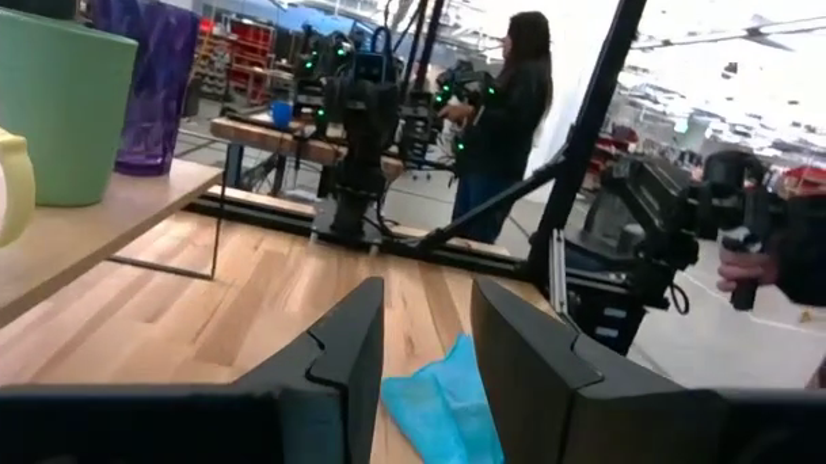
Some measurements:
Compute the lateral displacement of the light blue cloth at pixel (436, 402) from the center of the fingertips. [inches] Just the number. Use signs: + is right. +1.1
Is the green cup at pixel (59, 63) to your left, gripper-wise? yes
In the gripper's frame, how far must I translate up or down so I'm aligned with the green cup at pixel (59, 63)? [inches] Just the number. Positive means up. +2.2
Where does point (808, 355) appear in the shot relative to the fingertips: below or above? below
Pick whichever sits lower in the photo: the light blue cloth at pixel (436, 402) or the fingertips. the light blue cloth at pixel (436, 402)
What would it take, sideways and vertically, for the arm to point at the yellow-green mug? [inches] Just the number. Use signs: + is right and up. [-7.1, +0.9]
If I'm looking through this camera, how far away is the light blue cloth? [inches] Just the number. 16.3
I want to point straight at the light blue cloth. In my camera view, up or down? down
